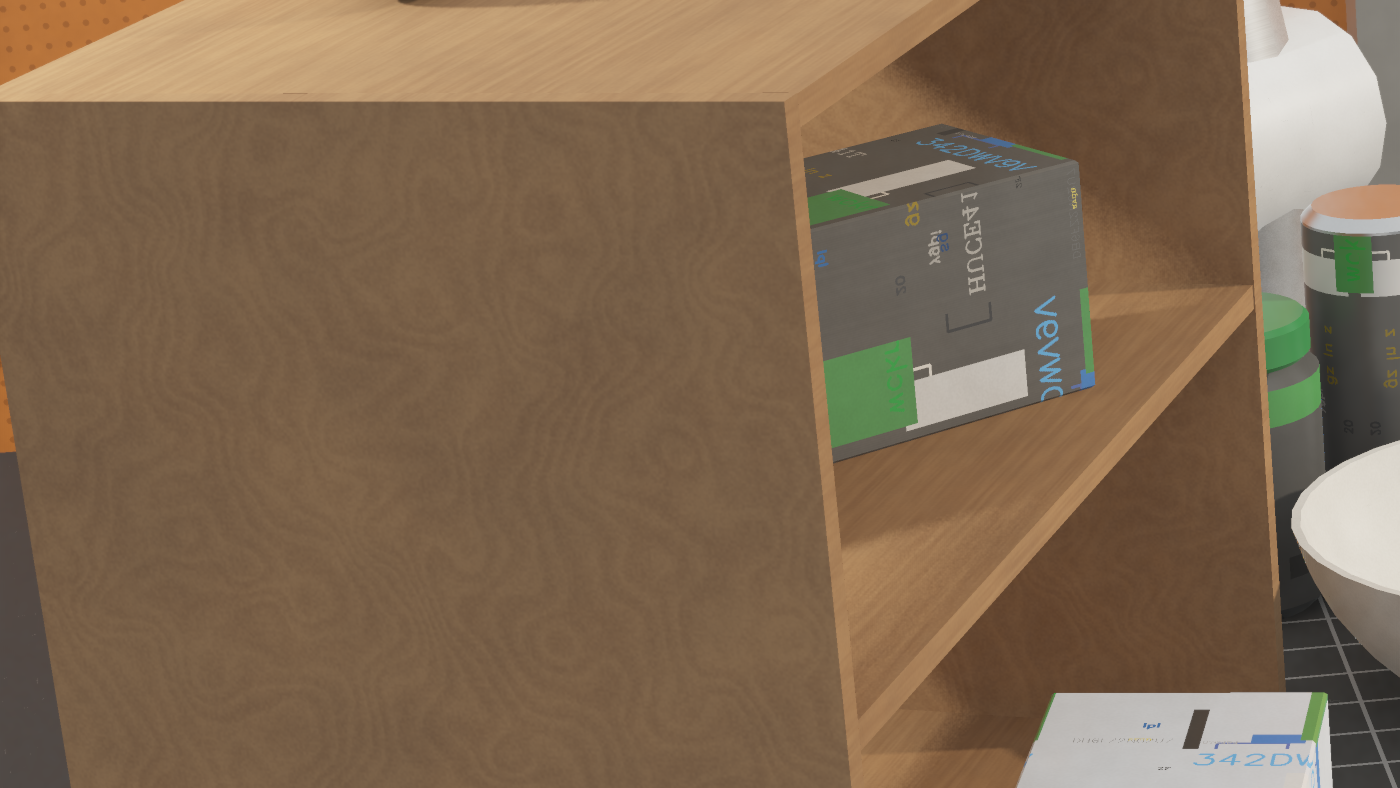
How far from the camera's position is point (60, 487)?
987 mm

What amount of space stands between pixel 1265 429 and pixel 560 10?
349mm

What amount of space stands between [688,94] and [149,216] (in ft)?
0.477

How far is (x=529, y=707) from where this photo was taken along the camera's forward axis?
953mm

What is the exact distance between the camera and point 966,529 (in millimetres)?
1045

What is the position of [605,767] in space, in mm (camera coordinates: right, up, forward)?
(-23, -90, 950)

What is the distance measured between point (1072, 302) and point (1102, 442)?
0.178ft

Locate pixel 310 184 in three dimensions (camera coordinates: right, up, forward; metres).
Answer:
(-0.092, 0.049, 0.929)

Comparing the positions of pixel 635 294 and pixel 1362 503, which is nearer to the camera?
pixel 635 294

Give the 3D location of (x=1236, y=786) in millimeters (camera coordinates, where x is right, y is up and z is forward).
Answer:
(130, -95, 957)

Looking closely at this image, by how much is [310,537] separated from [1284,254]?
68.0 centimetres

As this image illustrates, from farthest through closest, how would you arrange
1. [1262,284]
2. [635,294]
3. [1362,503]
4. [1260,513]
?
1. [1262,284]
2. [1362,503]
3. [1260,513]
4. [635,294]

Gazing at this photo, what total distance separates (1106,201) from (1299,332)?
0.154 m

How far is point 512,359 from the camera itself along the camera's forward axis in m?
0.923

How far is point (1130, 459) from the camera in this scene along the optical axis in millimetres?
1266

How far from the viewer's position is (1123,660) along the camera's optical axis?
1290 millimetres

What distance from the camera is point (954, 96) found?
124.9cm

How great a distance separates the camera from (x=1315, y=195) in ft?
5.094

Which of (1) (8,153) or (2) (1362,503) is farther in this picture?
(2) (1362,503)

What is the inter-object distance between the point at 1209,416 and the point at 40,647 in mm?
2463

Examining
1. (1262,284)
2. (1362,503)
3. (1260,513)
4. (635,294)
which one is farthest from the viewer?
(1262,284)

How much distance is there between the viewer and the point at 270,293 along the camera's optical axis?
0.944 metres
